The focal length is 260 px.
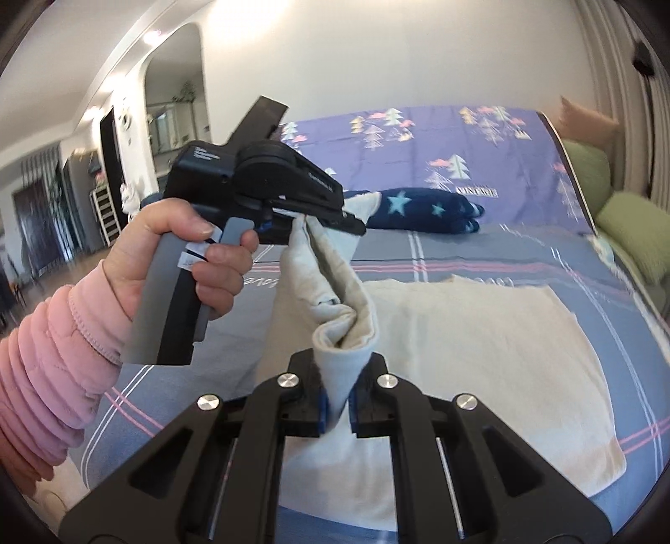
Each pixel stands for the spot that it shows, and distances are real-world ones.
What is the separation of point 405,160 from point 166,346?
1.092 metres

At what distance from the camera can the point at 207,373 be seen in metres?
0.235

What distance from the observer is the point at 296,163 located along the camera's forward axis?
15.0 cm

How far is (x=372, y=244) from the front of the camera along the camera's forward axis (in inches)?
19.02

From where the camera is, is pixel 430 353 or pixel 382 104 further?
pixel 382 104

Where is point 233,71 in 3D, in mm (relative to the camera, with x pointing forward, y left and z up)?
(1408, 769, 1459)

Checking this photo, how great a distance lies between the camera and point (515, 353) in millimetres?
200

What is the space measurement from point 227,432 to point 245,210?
129 mm

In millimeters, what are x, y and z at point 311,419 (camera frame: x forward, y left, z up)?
(68, 7, -47)

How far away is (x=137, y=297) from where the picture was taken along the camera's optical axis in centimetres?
11.7

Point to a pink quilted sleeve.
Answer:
[50,376]

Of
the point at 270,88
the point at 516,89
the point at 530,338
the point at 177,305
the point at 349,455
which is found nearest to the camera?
the point at 177,305

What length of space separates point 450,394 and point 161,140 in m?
4.293

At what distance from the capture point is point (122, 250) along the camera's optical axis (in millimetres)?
116

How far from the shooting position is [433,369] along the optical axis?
0.691ft

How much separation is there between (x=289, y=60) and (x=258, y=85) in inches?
11.52

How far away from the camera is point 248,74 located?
138.8cm

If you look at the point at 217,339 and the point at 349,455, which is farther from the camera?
the point at 217,339
